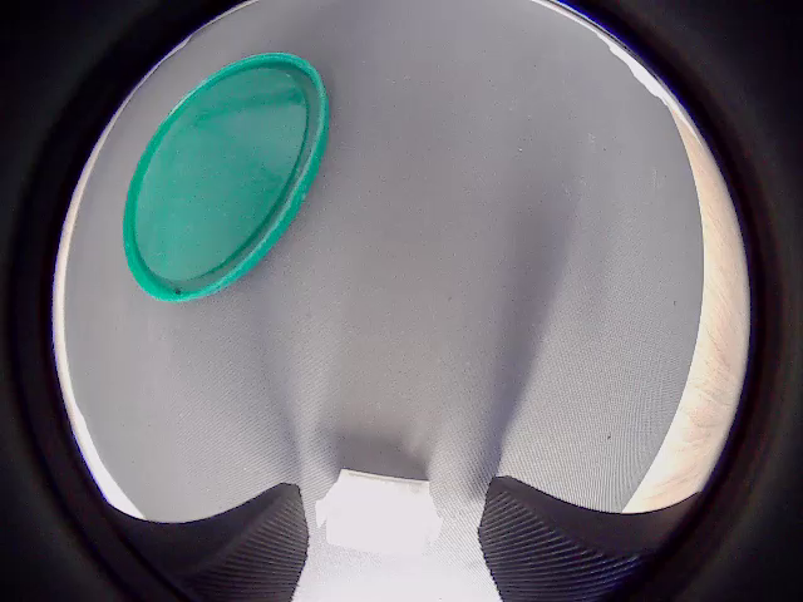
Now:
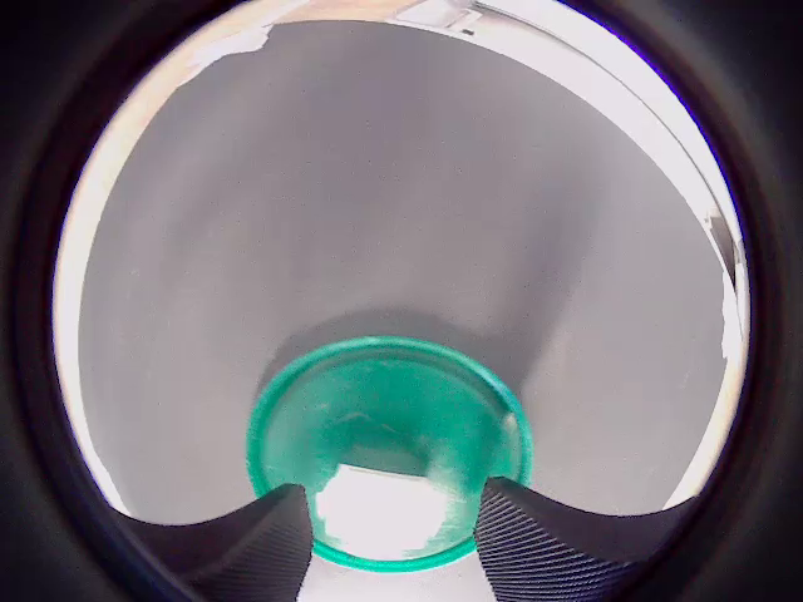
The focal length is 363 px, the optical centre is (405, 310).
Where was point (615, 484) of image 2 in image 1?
[515, 130]
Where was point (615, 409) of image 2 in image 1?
[433, 50]
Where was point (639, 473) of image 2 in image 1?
[563, 131]
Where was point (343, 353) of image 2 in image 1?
[192, 95]
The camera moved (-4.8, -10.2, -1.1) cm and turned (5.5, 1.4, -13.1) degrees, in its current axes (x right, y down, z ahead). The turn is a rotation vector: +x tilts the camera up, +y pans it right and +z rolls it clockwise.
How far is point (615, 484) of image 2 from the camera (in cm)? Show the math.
Match in image 1: (515, 130)
Lens distortion: too large to triangulate
Estimated depth ≈ 9.2 cm
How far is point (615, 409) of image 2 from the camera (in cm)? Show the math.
Match in image 1: (433, 50)
Lens distortion: too large to triangulate
Estimated depth ≈ 9.3 cm
